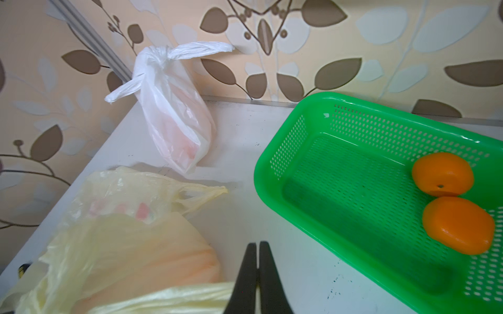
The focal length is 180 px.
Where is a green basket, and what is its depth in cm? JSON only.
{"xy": [332, 177], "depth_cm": 38.7}
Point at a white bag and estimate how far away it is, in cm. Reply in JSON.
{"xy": [180, 123], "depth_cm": 39.5}
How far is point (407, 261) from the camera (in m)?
0.290
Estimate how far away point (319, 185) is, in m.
0.385
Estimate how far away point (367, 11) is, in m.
0.314
